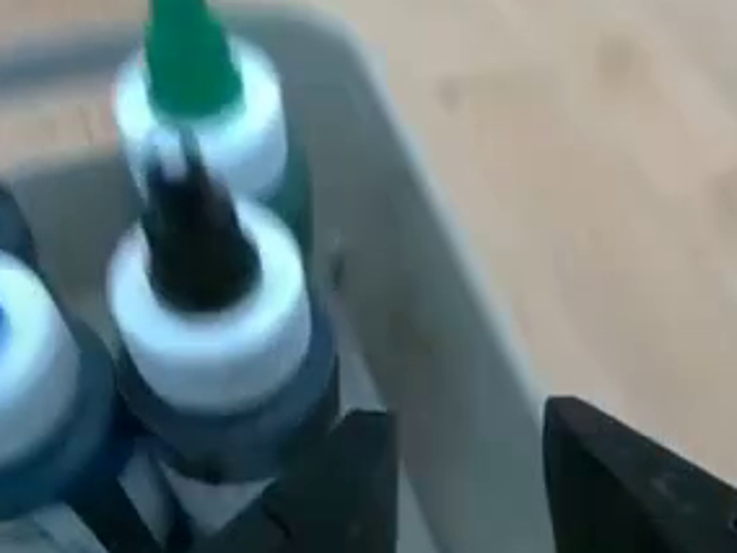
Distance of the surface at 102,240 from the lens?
0.200 metres
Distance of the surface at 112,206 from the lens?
0.195 metres
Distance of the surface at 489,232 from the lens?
0.248 metres
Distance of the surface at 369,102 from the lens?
0.170 metres
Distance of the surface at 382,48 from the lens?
0.293 metres
